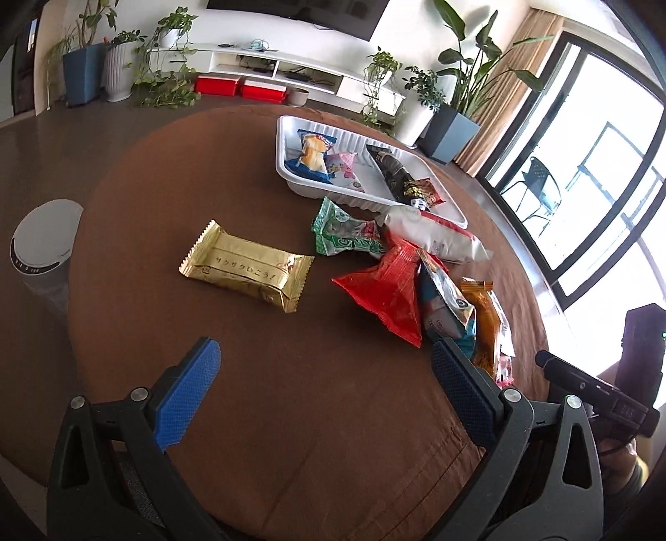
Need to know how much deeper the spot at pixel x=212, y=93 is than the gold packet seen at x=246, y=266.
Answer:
Around 137.1cm deeper.
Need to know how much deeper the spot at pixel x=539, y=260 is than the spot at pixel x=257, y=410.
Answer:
Around 162.0cm deeper.
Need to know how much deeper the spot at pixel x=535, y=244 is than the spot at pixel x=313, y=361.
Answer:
Around 165.9cm deeper.
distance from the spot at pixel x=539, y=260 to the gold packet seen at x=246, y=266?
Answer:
My estimate is 256.4cm.
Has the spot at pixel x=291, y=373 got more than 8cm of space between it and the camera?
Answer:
Yes.
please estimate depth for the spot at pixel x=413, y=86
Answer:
169.5cm.
